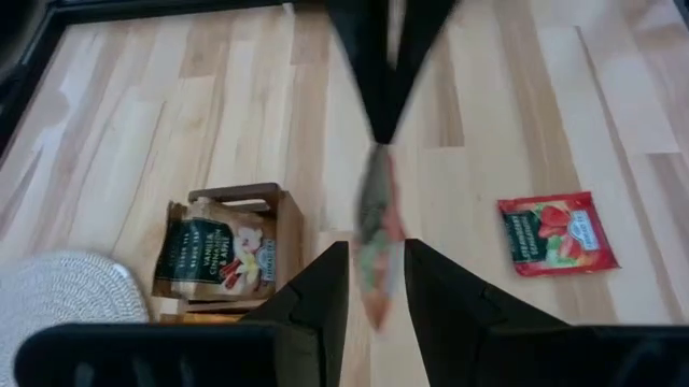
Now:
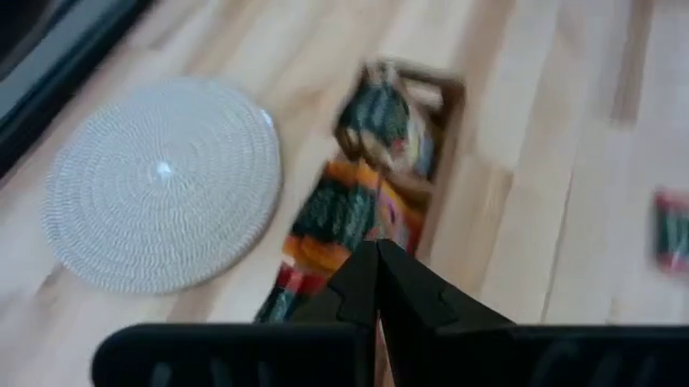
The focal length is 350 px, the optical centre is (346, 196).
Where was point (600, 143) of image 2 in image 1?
[437, 172]
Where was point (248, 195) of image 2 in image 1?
hidden
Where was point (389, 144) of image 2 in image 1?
[215, 276]
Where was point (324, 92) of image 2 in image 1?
hidden
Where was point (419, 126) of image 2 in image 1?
[250, 237]
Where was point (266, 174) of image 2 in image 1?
hidden
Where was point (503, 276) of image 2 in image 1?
[384, 344]
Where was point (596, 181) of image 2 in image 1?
[444, 211]
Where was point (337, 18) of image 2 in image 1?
[170, 139]
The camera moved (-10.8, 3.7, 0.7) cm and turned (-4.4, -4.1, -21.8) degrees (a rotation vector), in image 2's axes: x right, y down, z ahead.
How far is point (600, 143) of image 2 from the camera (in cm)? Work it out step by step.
In image 1: (437, 172)
Lens distortion: small
Without the rotation = (437, 172) rotated by (4.4, 4.1, 21.8) degrees = (472, 186)
Parallax in x = 472 - 600 = -128 px
Pixels from centre = 472 - 346 = 126 px
Depth = (focal length * move right - pixels from centre * move ahead) / parallax = (350 * (-10.8) - 126 * 0.7) / (-128) = (-3780 - 88.2) / (-128) = -3868.2 / (-128) = 30.2 cm
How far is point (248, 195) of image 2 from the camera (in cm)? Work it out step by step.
In image 1: hidden, so can't triangulate
Depth by eye: about 27.7 cm
